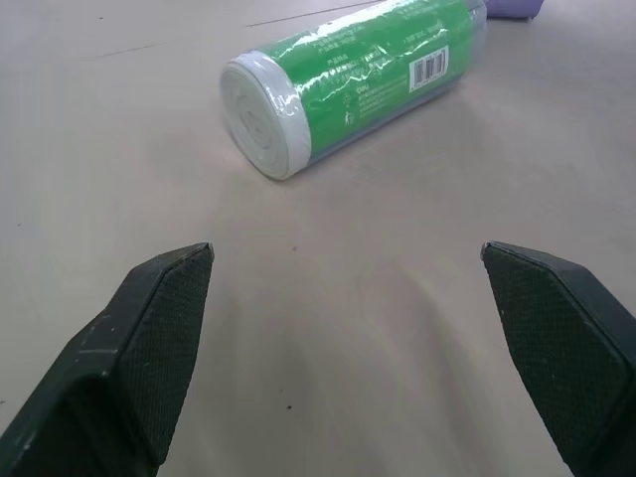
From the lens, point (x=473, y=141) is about 20.1 cm away.
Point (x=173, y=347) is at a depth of 7.4 cm.
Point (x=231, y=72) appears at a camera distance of 16.9 cm.
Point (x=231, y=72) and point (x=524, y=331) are 15.0 cm apart.
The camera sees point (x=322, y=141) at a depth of 17.8 cm.
